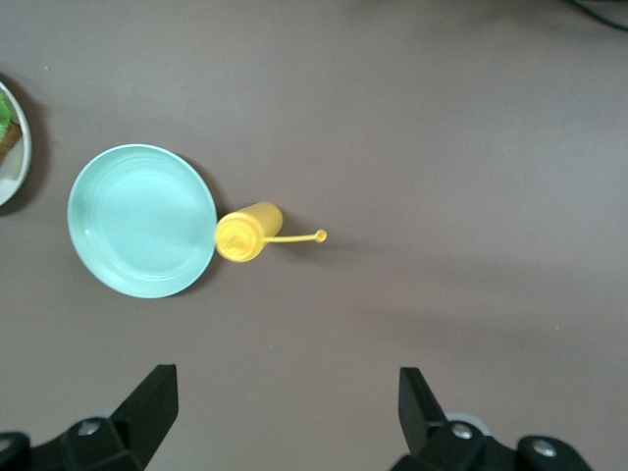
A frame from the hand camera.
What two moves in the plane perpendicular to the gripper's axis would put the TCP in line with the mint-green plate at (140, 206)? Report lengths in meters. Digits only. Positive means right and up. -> (-0.218, 0.061)
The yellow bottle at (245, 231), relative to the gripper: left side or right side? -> left
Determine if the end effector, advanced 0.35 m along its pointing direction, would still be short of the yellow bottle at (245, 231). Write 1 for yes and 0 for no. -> 0
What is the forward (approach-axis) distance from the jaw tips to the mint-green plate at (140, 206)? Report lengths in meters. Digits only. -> 0.348
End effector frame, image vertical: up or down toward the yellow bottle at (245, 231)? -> up
